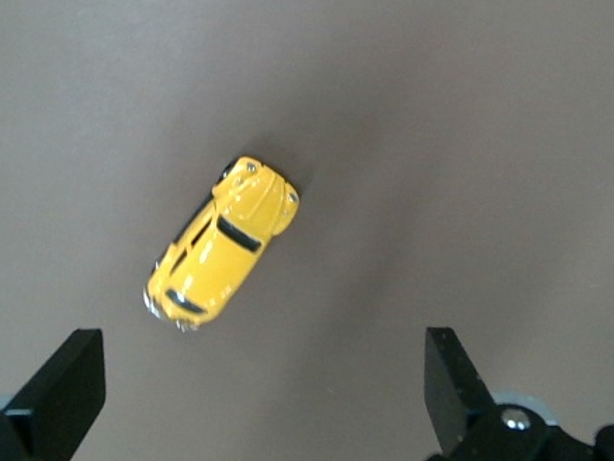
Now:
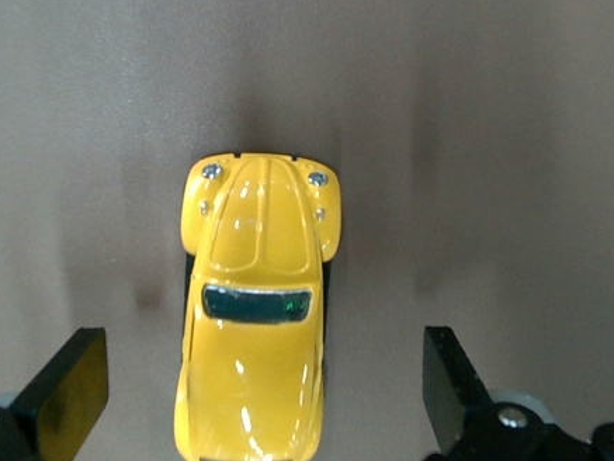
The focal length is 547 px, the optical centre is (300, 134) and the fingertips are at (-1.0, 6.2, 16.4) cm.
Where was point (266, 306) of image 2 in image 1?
[242, 238]
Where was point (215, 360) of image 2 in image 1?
[208, 249]
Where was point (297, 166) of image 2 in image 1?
[286, 186]
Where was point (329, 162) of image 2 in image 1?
[300, 190]
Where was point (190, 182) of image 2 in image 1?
[236, 166]
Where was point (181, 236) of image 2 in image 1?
[215, 187]
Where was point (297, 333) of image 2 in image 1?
[248, 258]
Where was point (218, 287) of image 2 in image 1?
[225, 218]
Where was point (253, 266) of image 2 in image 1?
[245, 219]
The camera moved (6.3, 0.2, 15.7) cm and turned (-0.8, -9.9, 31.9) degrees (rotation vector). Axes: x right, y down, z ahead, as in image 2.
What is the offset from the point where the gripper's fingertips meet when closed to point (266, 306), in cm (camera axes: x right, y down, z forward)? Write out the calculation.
Same point in image 1: (242, 238)
Lens distortion: small
Without the rotation = (242, 238) rotated by (0.8, 9.9, -31.9) degrees = (394, 220)
Shift in x = 394 − 266 = 128 px
Pixels from centre = 394 − 300 = 94 px
Depth = (focal length × move right − pixels from centre × move ahead) / shift = (547 × 6.3 − 94 × 15.7) / 128 = (3446.1 − 1475.8) / 128 = 1970.3 / 128 = 15.4 cm
Right of the camera = (x − centre x) × depth / focal length = (266 − 300) × 15.4 / 547 = -1.0 cm
Down from the camera = (y − centre y) × depth / focal length = (306 − 134) × 15.4 / 547 = 4.8 cm
From the fingertips = (right, down, depth) − fingertips = (-1.0, 4.8, 15.4) − (-1.0, 6.2, 16.4) = (0.0, -1.4, -1.0) cm
Between the fingers? maybe
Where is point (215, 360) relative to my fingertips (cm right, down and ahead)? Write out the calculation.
Same point in image 1: (208, 249)
Lens distortion: small
Without the rotation = (208, 249) rotated by (0.8, 9.9, -31.9) degrees = (371, 246)
Shift in x = 371 − 215 = 156 px
Pixels from centre = 371 − 300 = 71 px
Depth = (focal length × move right − pixels from centre × move ahead) / shift = (547 × 6.3 − 71 × 15.7) / 156 = (3446.1 − 1114.7) / 156 = 2331.4 / 156 = 14.9 cm
Right of the camera = (x − centre x) × depth / focal length = (215 − 300) × 14.9 / 547 = -2.3 cm
Down from the camera = (y − centre y) × depth / focal length = (360 − 134) × 14.9 / 547 = 6.2 cm
From the fingertips = (right, down, depth) − fingertips = (-2.3, 6.2, 14.9) − (-1.0, 6.2, 16.4) = (-1.3, 0.0, -1.5) cm
Between the fingers? yes
